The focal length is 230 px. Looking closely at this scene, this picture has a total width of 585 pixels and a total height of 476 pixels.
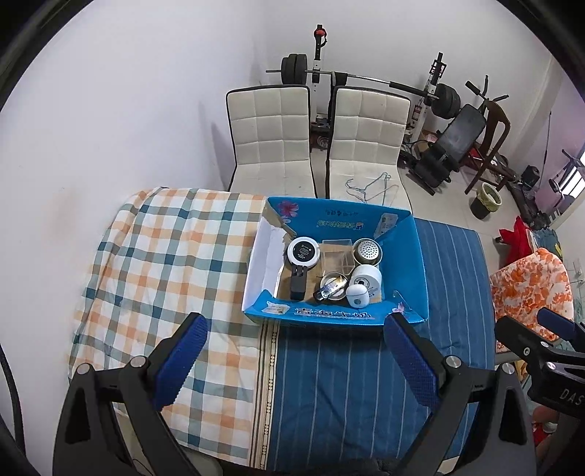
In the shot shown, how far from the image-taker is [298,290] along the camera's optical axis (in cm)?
42.6

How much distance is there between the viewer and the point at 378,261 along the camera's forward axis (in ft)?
1.500

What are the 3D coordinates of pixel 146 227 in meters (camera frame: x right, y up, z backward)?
(-0.429, 0.061, -0.548)

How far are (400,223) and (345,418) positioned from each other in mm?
440

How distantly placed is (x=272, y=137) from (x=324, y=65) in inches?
46.40

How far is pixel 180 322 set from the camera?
44.6 centimetres

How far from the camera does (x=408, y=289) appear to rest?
40.5cm

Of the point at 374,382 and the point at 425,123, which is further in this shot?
the point at 425,123

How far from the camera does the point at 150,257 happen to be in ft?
1.708

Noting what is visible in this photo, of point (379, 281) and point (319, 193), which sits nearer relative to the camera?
point (379, 281)

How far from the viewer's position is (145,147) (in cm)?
59.8

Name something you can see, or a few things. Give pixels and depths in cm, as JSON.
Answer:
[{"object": "cloth-covered tabletop", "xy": [329, 384], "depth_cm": 38.7}, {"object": "round white-rimmed case", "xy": [303, 251], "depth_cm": 49.4}, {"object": "blue cardboard box", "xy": [413, 256], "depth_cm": 41.5}]

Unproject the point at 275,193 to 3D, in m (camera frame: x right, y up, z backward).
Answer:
(-0.087, 0.255, -1.017)

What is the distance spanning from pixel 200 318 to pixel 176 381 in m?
0.037

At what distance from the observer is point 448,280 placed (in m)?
0.484

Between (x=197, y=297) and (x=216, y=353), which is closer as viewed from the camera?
(x=216, y=353)

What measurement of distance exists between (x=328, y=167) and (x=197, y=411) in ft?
3.712

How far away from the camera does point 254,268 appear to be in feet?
1.351
